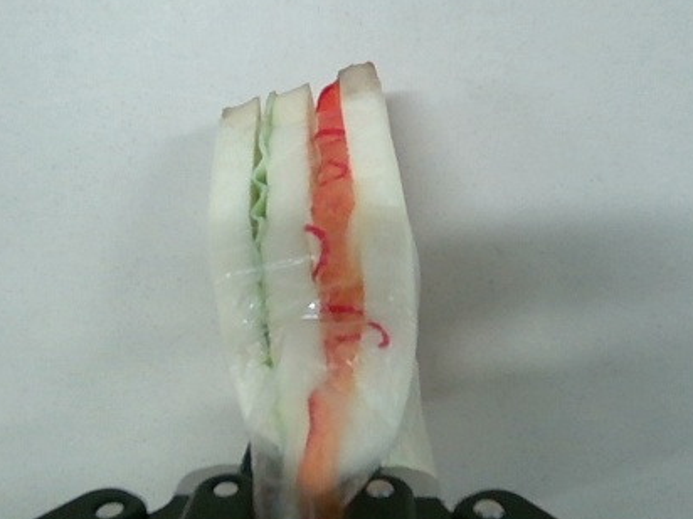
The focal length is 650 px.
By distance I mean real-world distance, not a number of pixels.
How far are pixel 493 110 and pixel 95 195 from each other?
141 millimetres

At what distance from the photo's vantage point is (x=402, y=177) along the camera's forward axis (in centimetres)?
22.6

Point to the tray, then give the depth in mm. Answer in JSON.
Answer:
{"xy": [638, 153], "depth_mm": 223}

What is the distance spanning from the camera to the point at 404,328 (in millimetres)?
133

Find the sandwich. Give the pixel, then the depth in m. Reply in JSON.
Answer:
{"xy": [318, 271], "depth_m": 0.137}

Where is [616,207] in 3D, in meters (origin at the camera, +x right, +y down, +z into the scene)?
(0.096, -0.019, 0.227)

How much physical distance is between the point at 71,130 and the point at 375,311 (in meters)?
0.145

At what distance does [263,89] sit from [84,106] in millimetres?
61

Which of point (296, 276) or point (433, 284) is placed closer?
point (296, 276)

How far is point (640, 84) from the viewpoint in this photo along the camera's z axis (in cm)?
21.9

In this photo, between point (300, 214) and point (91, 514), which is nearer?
point (91, 514)

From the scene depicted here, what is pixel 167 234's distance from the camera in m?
0.230

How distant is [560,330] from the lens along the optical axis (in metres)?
0.235

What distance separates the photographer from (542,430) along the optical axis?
0.242 m

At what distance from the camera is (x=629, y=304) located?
233 mm

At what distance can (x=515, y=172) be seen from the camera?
22.5cm

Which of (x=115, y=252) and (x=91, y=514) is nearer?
(x=91, y=514)

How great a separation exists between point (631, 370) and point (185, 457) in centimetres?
16.7

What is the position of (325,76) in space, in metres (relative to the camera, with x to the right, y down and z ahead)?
(-0.007, -0.062, 0.220)
